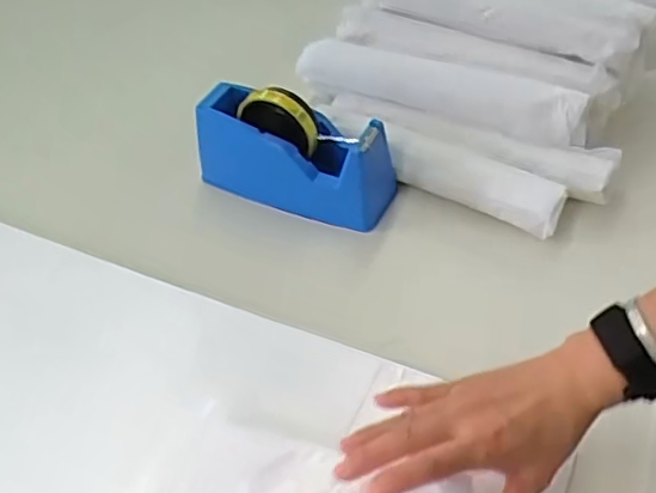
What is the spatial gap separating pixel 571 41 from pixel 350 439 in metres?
0.429

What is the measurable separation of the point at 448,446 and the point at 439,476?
0.060 ft

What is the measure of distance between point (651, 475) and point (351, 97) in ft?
1.427

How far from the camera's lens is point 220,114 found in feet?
2.135

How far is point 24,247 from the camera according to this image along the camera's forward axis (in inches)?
26.38

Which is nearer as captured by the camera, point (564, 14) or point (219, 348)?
point (219, 348)

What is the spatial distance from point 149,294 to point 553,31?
17.35 inches

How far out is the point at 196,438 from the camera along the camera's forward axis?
1.671ft

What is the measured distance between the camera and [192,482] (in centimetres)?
48.0

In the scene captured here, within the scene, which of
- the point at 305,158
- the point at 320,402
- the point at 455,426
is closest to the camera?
the point at 455,426

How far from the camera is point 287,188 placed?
2.161 ft

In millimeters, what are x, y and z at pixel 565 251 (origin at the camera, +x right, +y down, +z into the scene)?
(220, 5, 642)

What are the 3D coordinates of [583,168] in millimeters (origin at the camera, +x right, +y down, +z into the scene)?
(232, -71, 629)

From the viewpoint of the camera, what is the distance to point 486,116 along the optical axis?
0.651 metres

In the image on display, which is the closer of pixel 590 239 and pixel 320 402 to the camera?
pixel 320 402

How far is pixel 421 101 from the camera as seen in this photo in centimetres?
66.7

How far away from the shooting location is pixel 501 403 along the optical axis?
0.427 m

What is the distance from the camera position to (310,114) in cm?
62.3

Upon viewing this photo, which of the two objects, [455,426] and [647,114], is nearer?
[455,426]

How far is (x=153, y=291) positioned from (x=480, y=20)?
1.293 ft

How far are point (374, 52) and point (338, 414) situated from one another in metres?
0.361

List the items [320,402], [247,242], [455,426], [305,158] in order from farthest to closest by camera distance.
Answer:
[247,242]
[305,158]
[320,402]
[455,426]

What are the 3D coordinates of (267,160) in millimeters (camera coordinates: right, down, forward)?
(-57, -81, 654)
